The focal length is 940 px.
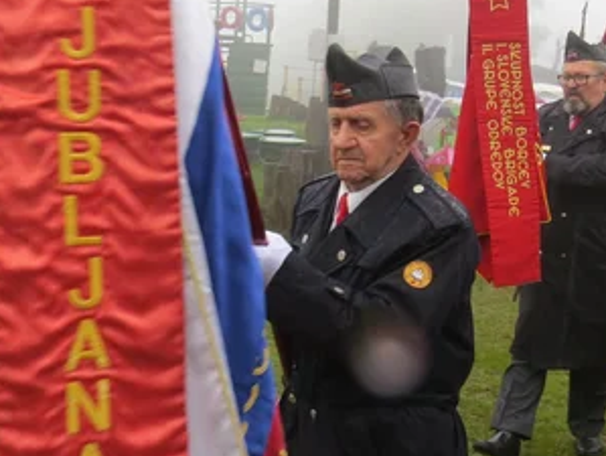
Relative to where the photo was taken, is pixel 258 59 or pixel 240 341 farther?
pixel 258 59

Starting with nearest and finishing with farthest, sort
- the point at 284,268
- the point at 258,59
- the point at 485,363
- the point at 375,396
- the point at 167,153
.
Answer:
the point at 167,153 → the point at 284,268 → the point at 375,396 → the point at 485,363 → the point at 258,59

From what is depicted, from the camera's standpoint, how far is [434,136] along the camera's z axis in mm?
12563

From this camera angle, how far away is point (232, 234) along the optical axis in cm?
151

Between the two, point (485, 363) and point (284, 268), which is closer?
point (284, 268)

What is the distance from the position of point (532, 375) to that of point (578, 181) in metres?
0.96

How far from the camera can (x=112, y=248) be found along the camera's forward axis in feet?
4.45

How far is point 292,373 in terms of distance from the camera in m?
2.38

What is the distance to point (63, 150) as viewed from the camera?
4.39 ft

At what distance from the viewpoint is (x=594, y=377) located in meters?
4.69

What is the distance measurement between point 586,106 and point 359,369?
109 inches

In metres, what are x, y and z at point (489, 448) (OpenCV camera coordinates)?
(0.90, 1.06, 4.50)

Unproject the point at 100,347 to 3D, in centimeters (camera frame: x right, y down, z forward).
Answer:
(-29, 17, 135)

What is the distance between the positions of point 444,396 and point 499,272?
6.30ft

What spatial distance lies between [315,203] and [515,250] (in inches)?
73.8

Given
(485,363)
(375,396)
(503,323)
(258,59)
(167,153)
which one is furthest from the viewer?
(258,59)

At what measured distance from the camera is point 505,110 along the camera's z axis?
4253mm

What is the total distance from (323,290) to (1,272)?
27.3 inches

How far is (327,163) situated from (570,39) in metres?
5.64

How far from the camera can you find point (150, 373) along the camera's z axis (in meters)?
1.38

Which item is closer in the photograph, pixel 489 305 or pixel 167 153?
pixel 167 153

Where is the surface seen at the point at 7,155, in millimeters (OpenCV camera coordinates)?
(-413, -103, 1318)

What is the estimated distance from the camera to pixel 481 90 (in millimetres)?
4273
